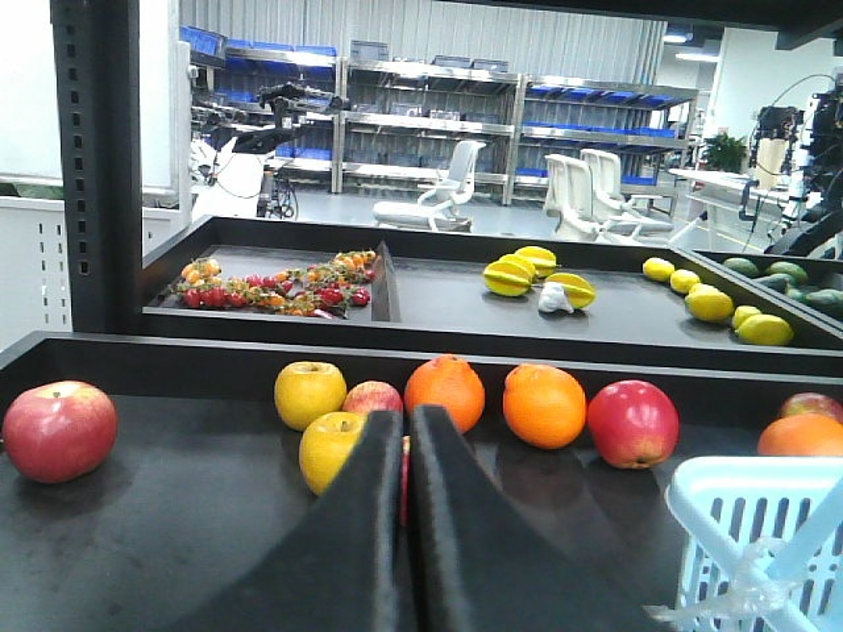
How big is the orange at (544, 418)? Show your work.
Actual size ≈ 9.0 cm
Edges: (544, 365), (544, 448)
Apparent size = 448 - 365 = 83 px
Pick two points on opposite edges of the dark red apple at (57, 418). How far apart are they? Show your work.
Actual size ≈ 8.7 cm
Edges: (49, 383), (72, 478)
Apparent size = √((72 - 49)² + (478 - 383)²) = 98 px
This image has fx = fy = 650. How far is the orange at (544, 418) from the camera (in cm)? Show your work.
Distance = focal length · actual size / apparent size = 650 · 9.0 / 83 = 70.5 cm
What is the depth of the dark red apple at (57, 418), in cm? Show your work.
Distance = focal length · actual size / apparent size = 650 · 8.7 / 98 = 57.7 cm
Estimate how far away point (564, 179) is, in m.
3.004
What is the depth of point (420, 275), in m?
1.401
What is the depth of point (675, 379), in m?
0.809
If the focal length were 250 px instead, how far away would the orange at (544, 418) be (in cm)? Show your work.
Distance = focal length · actual size / apparent size = 250 · 9.0 / 83 = 27.1 cm
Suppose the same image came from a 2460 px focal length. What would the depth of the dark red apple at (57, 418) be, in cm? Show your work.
Distance = focal length · actual size / apparent size = 2460 · 8.7 / 98 = 218.4 cm
